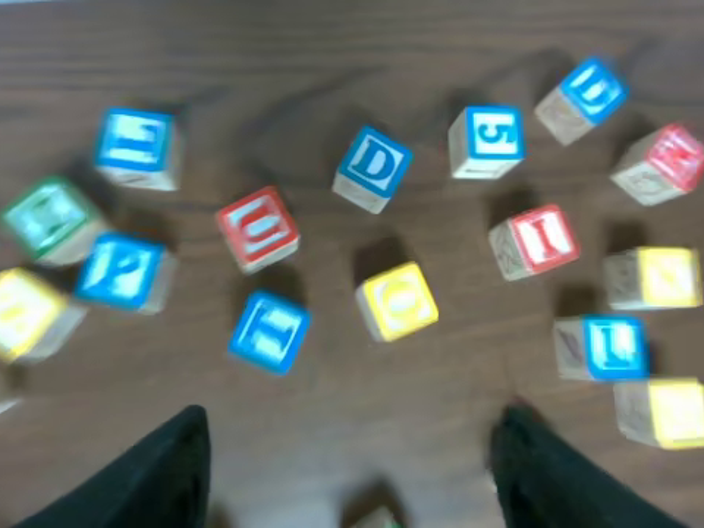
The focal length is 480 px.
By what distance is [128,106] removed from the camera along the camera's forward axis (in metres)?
0.260

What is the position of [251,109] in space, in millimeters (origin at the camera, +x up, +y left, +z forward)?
(88, 57, 269)

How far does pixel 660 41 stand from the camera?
1.024ft

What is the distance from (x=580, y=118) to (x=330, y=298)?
17.1 centimetres

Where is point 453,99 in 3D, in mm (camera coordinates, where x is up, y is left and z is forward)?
(99, -61, 286)

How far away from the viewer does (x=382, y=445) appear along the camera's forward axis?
0.250 m

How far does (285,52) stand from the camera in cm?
27.8

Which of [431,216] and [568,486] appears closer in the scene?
[568,486]

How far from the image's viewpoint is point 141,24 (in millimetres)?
270

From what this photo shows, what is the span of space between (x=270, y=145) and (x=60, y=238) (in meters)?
0.115

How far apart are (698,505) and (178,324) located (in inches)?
11.99

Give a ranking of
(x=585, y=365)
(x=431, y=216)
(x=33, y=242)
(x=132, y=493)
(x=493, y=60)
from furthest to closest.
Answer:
(x=493, y=60), (x=431, y=216), (x=585, y=365), (x=33, y=242), (x=132, y=493)

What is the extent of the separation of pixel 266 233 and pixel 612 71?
24.7 centimetres

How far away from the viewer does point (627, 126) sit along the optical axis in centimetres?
29.9

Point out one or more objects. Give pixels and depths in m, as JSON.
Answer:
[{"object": "yellow cube", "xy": [399, 299], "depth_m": 0.233}, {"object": "blue-bordered cube", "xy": [267, 330], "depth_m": 0.221}]

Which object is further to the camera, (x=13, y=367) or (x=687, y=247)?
(x=687, y=247)

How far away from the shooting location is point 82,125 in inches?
10.06

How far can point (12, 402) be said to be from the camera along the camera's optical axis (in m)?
0.224
